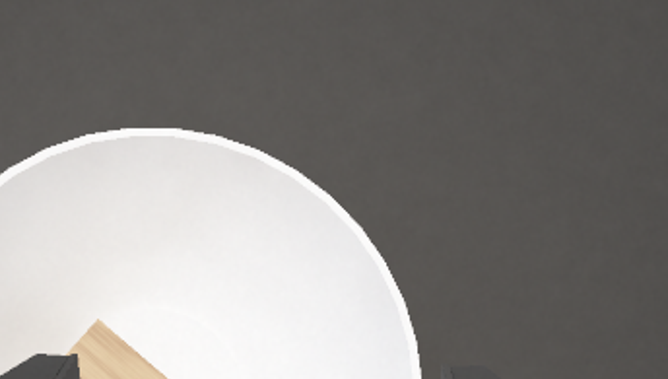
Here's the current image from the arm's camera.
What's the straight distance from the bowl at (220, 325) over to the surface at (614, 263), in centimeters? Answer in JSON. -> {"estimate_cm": 18.9}
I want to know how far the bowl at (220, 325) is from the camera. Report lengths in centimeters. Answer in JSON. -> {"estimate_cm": 31.9}
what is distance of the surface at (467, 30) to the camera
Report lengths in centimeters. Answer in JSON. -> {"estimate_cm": 41.0}
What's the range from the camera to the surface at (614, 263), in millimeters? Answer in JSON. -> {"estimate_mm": 385}
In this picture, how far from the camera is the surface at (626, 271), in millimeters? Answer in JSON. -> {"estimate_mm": 385}
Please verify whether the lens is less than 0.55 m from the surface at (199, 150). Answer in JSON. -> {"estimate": true}
